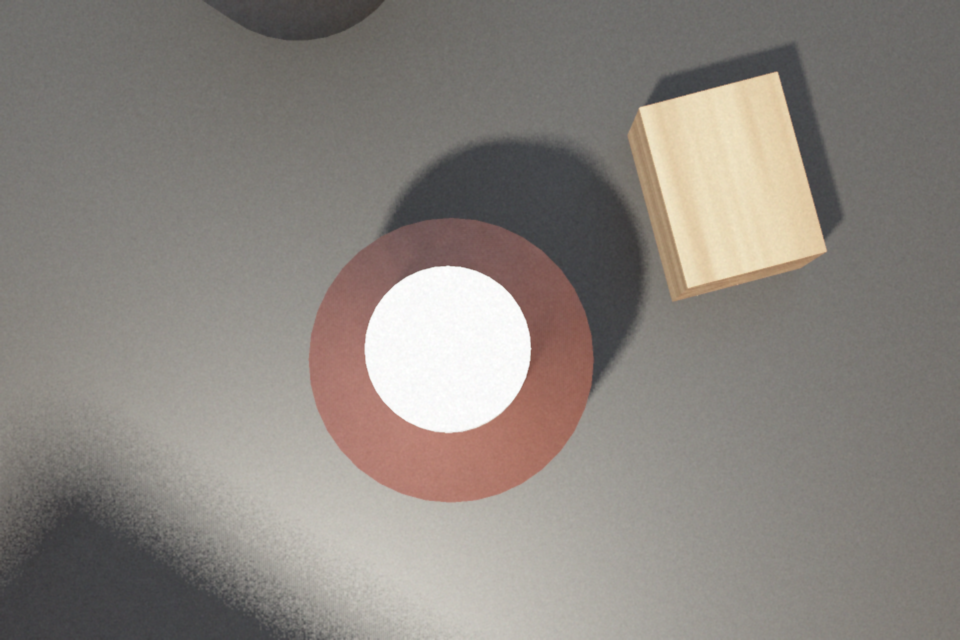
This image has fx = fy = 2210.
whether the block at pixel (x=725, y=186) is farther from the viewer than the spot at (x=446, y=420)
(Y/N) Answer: Y
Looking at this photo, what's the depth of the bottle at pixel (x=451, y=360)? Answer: 0.40 m
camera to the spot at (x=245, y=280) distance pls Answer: 0.54 m
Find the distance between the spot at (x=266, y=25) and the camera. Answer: 0.50 m
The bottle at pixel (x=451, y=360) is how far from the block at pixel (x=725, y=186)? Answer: 0.12 m
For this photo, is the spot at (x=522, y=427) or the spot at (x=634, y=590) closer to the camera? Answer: the spot at (x=522, y=427)
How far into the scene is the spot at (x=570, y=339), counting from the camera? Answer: 0.43 m
